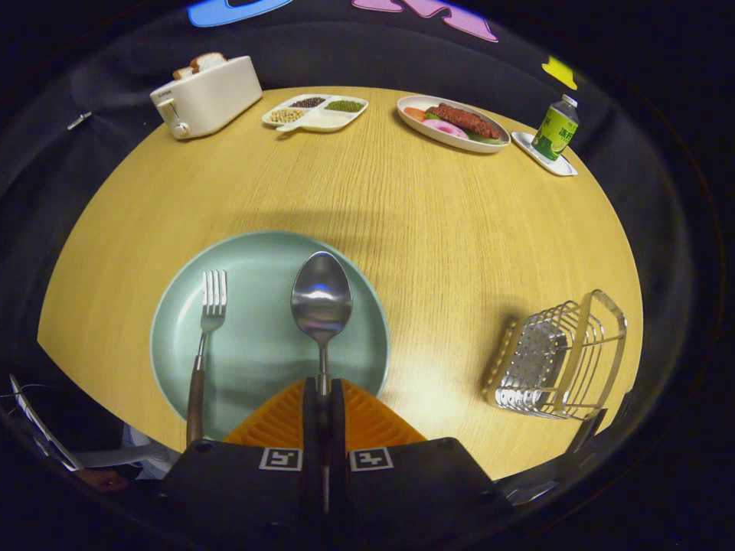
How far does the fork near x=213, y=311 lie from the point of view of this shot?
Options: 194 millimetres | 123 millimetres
194 millimetres
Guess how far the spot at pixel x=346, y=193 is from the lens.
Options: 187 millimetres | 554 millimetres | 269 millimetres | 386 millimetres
269 millimetres
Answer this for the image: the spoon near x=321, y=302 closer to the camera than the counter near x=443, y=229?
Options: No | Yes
Yes
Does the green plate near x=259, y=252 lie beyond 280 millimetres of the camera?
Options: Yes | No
No
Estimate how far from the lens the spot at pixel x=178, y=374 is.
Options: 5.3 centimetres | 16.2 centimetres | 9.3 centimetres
16.2 centimetres
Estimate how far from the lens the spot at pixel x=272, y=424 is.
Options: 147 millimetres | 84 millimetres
84 millimetres
